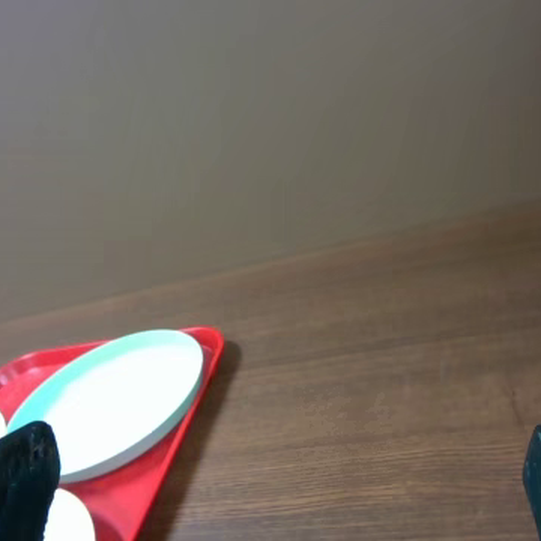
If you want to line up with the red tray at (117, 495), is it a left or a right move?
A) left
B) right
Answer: A
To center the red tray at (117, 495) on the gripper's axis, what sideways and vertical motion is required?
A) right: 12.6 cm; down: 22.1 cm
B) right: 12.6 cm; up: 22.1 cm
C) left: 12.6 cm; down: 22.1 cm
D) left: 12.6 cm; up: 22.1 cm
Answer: C
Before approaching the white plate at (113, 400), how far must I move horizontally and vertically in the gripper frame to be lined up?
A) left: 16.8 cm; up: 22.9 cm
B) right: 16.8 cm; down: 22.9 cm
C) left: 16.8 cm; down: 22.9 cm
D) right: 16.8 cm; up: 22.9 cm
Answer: C
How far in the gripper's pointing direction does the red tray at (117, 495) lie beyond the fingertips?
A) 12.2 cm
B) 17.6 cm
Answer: B
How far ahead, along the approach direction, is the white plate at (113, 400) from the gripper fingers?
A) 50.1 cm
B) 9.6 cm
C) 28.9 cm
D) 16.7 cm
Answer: C
